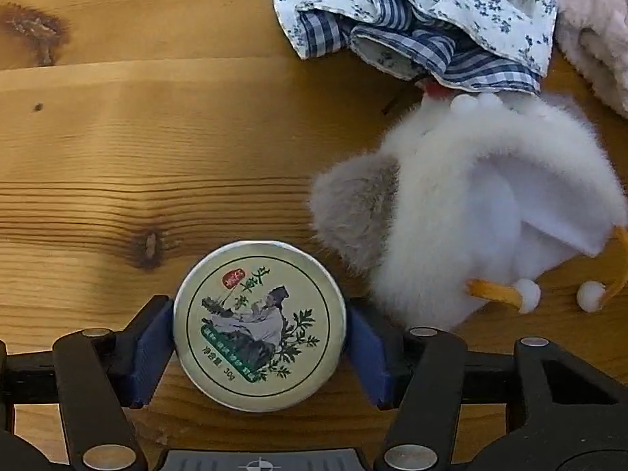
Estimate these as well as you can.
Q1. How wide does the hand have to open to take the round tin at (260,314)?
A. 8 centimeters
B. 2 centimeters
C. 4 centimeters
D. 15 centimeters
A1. C

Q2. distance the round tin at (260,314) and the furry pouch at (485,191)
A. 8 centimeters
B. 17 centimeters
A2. A

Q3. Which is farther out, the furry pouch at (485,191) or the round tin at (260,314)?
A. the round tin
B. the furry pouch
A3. B

